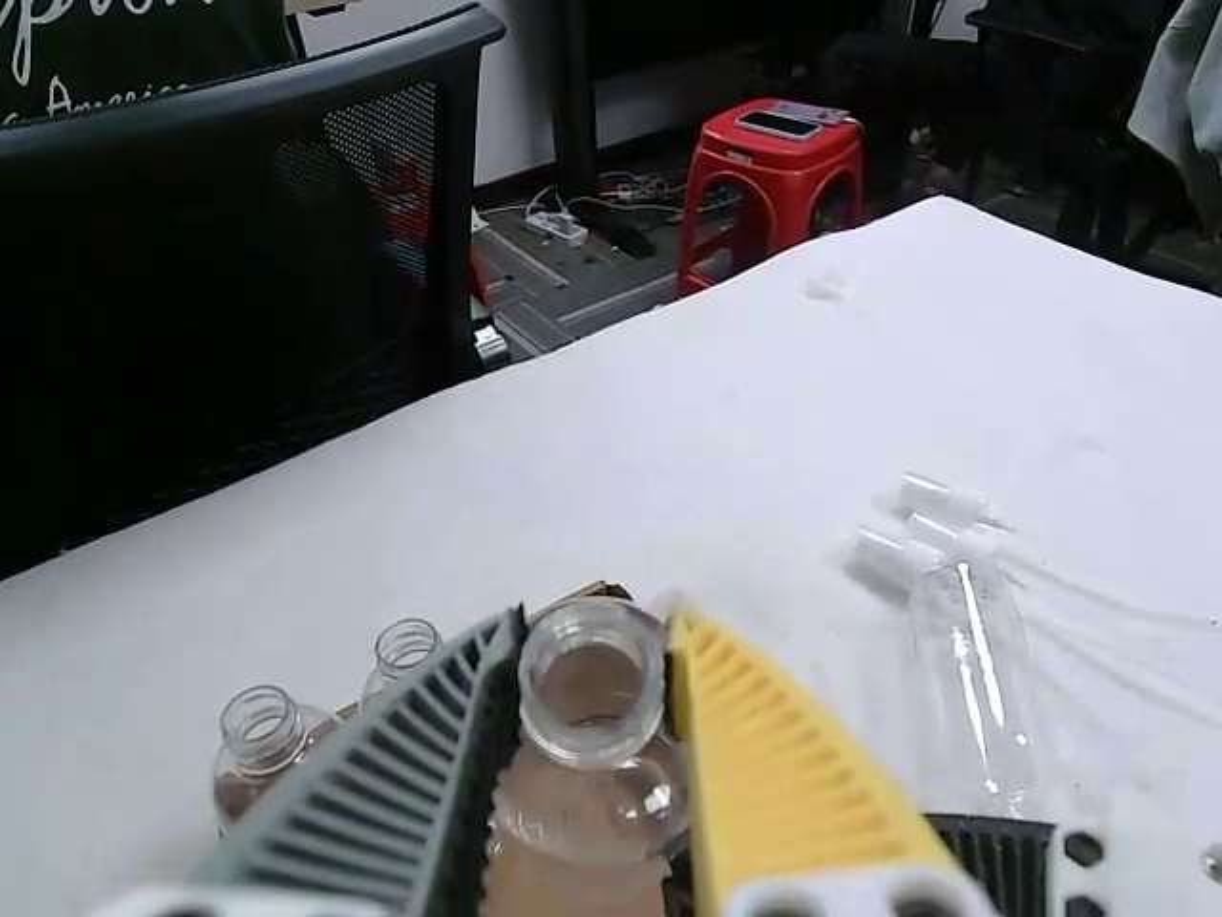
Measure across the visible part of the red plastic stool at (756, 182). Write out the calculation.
Physical span ≈ 36.8 cm
Edges: (684, 212), (859, 140)
Span in pixels = √((859 - 684)² + (212 - 140)²) = 189 px
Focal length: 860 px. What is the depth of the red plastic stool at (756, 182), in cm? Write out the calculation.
Depth = focal length × physical span / span in pixels = 860 × 36.8 / 189 = 167.4 cm
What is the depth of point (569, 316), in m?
1.94
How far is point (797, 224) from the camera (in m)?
1.70
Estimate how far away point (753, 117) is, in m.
1.72
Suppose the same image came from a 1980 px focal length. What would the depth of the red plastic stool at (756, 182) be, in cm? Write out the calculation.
Depth = focal length × physical span / span in pixels = 1980 × 36.8 / 189 = 385.5 cm
